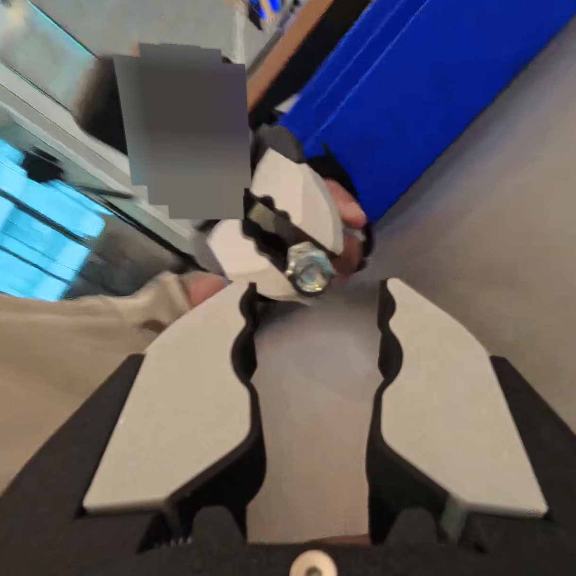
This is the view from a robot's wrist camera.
Q: Which is further into the scene, point (430, 1) or point (306, 311)?
A: point (306, 311)
Q: how far away is point (556, 80) from the camera in this shot
(in cm) Leave out the unit.
A: 28.3
Q: Point (44, 481) vs point (439, 141): is the first one nearer the camera?
A: yes
Q: What's the camera depth reading for point (490, 99)? (in cm) Leave out the unit.
A: 33.4
Q: Range to point (299, 54)? (in cm) Leave out the unit.
A: 73.4
